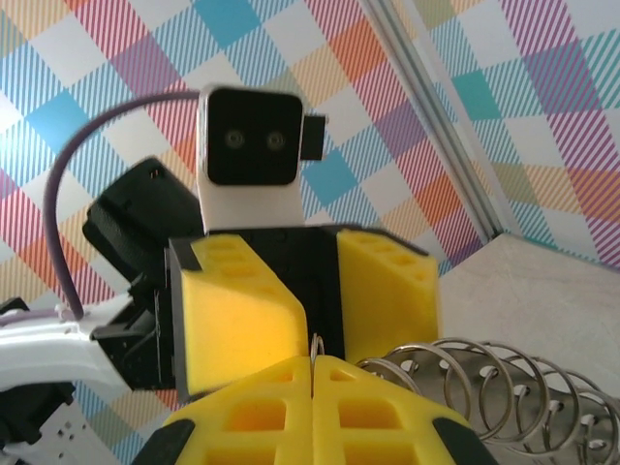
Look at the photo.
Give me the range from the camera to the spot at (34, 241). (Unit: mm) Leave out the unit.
698
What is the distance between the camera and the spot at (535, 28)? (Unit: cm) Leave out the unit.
46.1
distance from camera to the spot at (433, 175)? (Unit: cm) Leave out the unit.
80.9
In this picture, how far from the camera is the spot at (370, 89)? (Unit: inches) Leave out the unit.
29.2
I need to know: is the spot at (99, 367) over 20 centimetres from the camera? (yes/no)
Yes
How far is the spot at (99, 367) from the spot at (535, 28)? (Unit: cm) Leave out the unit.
58.6
